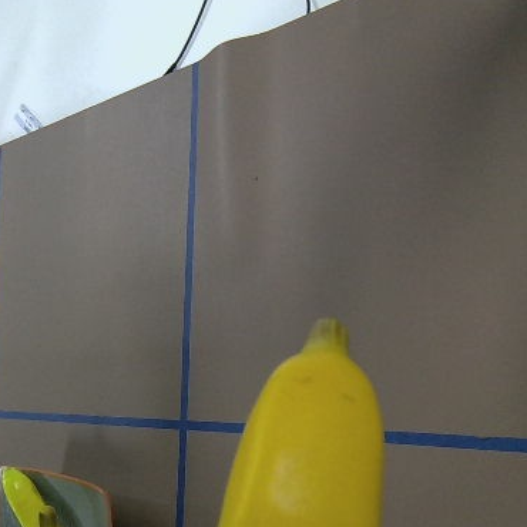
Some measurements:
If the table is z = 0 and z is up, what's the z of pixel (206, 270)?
About 0.000 m
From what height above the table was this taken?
About 0.505 m
